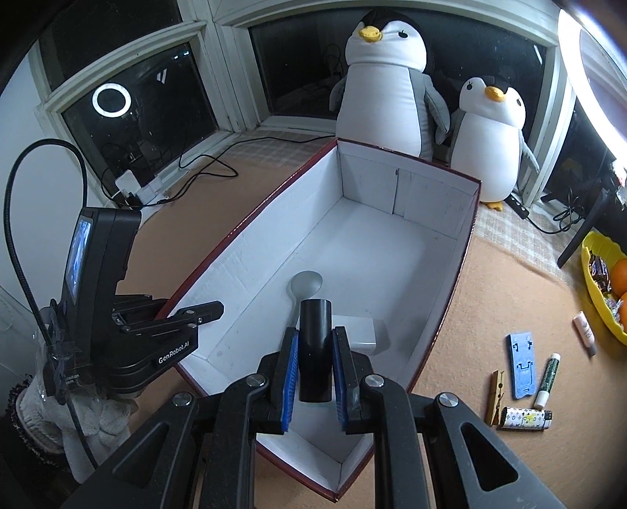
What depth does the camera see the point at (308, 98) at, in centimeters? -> 48.2
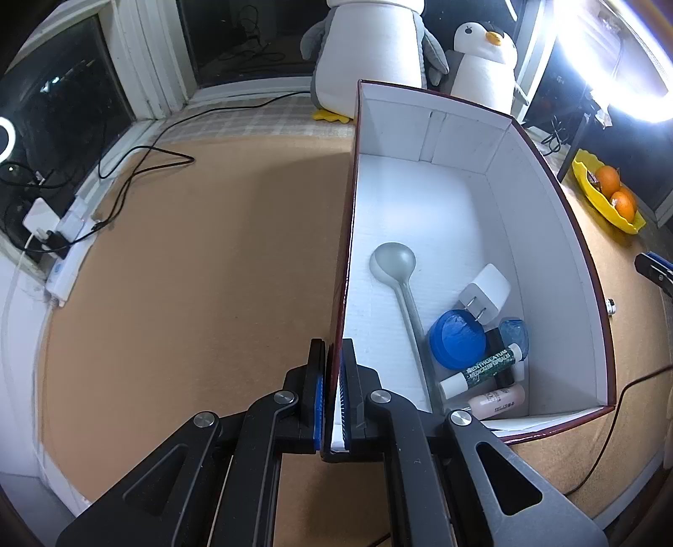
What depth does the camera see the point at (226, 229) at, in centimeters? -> 24.7
